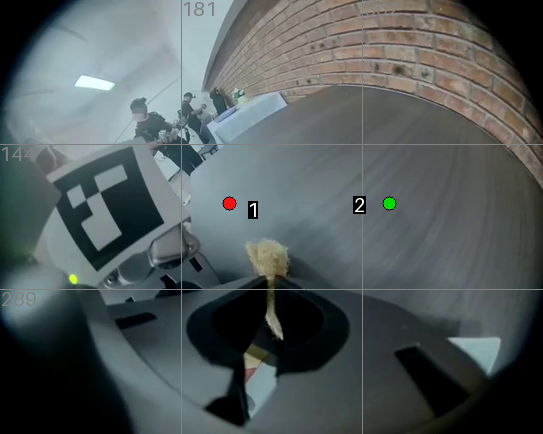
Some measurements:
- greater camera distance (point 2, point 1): point 1
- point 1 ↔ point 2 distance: 10.0 in
